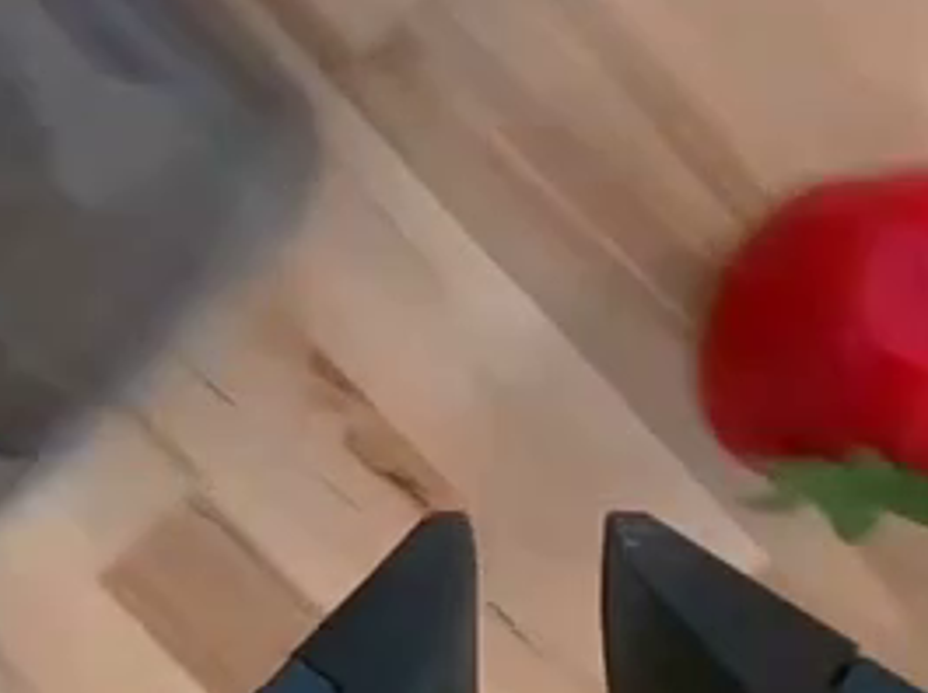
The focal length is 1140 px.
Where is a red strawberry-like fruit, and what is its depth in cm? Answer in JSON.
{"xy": [901, 334], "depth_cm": 17.6}
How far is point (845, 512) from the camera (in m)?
0.20
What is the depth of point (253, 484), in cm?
27.5
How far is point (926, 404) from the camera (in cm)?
17.8
